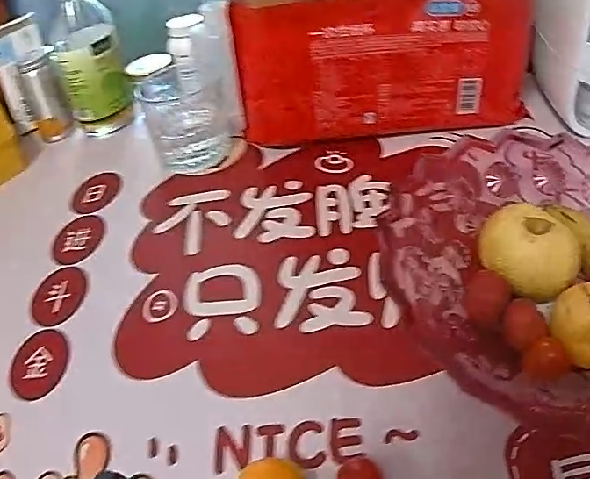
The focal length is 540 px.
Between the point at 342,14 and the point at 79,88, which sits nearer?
the point at 342,14

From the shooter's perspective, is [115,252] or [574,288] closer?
[574,288]

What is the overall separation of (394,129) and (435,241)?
0.187 meters

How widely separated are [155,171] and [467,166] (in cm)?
30.1

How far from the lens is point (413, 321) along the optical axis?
28.0 cm

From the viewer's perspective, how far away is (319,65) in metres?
0.459

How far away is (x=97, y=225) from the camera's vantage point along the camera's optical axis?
18.83 inches

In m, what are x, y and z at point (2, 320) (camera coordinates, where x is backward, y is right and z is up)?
(-0.408, -0.250, -0.059)

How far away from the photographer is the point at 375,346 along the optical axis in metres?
0.350

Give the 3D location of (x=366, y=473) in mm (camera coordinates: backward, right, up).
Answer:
(-266, 37, -124)

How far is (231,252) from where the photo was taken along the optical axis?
431mm

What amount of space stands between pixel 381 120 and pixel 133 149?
0.263m

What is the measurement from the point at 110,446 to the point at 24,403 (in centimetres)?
8.6

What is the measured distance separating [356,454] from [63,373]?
22.0 cm

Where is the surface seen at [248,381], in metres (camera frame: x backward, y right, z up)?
(-0.341, -0.031, -0.091)

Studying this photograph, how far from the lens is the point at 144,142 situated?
1.876 ft

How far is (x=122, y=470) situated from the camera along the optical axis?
30.2 centimetres

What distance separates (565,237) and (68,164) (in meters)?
0.501

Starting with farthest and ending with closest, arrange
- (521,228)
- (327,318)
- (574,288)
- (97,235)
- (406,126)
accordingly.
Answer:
(406,126), (97,235), (327,318), (521,228), (574,288)

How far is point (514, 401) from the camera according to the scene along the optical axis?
239mm

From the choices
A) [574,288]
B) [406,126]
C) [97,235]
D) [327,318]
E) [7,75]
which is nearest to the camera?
[574,288]

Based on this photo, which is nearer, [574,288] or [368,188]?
[574,288]

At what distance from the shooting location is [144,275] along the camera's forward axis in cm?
42.3
